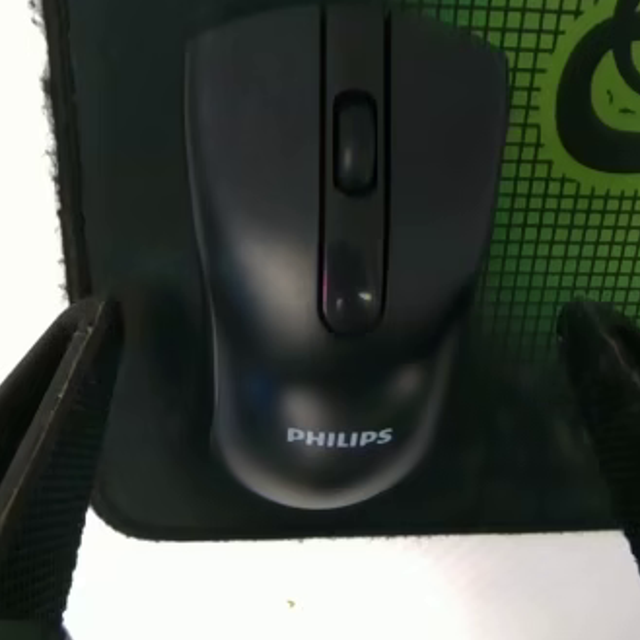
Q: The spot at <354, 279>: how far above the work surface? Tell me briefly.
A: It's 4.0 cm up.
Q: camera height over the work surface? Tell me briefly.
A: It's 14.0 cm up.
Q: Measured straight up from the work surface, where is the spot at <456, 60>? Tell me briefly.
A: Its height is 3.1 cm.
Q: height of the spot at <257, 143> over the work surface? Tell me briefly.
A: It's 3.4 cm up.
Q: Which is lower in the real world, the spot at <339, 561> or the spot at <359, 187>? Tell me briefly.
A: The spot at <339, 561> is lower.
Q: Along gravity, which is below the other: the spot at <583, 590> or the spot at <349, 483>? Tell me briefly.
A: The spot at <583, 590> is lower.
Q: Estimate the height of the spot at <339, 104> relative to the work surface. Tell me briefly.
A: Its height is 3.5 cm.
